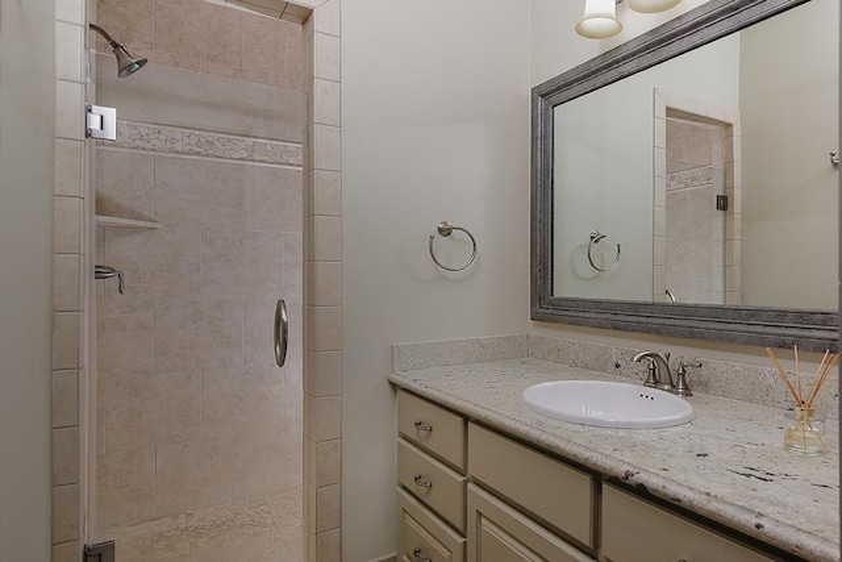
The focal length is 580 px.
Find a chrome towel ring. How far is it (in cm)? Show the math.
Pixel: (446, 233)
Endpoints: (440, 223), (463, 269)
Apparent span = √((463 - 440)² + (269 - 223)²) = 51 px
Physical span ≈ 17.5 cm
Distance = focal length · physical span / apparent span = 580 · 17.5 / 51 = 199.0 cm
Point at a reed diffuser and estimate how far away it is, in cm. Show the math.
Pixel: (803, 409)
Endpoints: (797, 348), (804, 453)
Apparent span = √((804 - 797)² + (453 - 348)²) = 105 px
Physical span ≈ 21.3 cm
Distance = focal length · physical span / apparent span = 580 · 21.3 / 105 = 117.7 cm
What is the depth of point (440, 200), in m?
1.97
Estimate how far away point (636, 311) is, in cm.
175.8
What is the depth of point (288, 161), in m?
2.76
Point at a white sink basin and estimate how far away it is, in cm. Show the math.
Pixel: (608, 404)
Endpoints: (524, 396), (695, 412)
Apparent span = √((695 - 524)² + (412 - 396)²) = 172 px
Physical span ≈ 48.1 cm
Distance = focal length · physical span / apparent span = 580 · 48.1 / 172 = 162.2 cm
